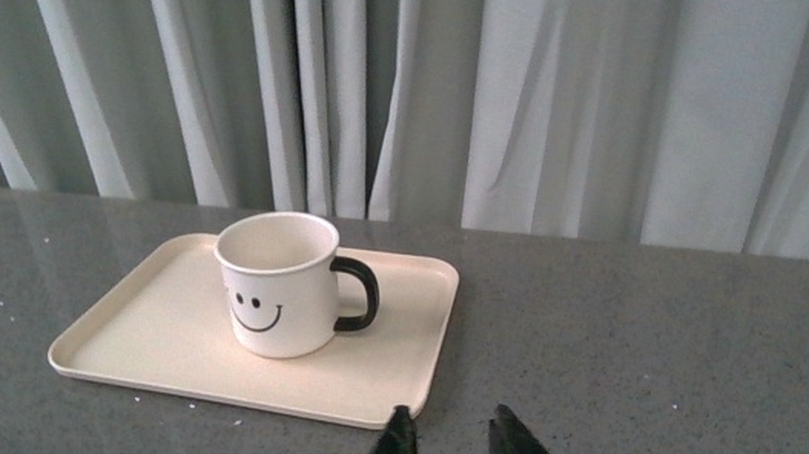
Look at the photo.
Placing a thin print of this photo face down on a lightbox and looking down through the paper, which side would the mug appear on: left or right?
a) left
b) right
b
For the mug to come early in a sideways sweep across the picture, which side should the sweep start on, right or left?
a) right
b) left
b
